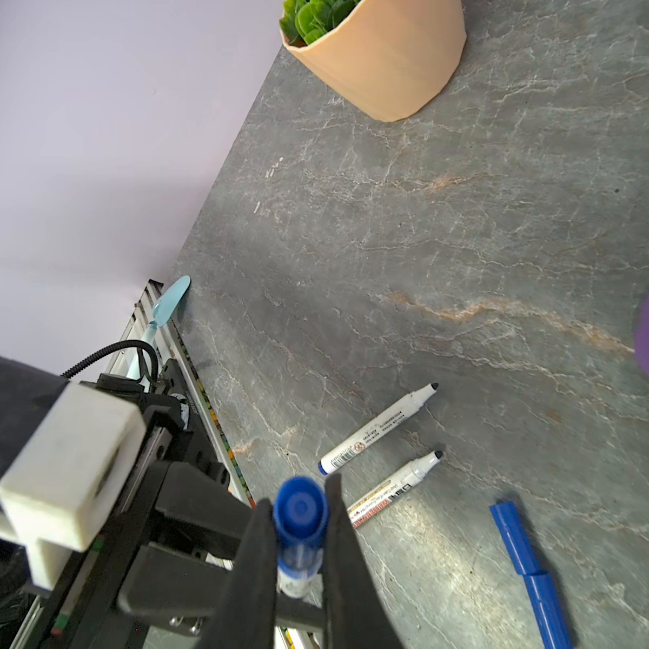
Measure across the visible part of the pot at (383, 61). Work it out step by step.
Real span ≈ 14.0 cm
Edge pixels: (300, 60), (459, 60)
Span in the image = 459 - 300 = 159 px
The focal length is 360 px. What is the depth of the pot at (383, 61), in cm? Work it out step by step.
Depth = focal length · real span / span in the image = 360 · 14.0 / 159 = 31.7 cm
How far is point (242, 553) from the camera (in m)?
0.07
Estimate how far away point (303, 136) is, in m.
0.48
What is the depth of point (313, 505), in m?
0.08
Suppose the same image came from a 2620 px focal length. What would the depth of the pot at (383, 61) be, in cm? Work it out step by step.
Depth = focal length · real span / span in the image = 2620 · 14.0 / 159 = 230.7 cm
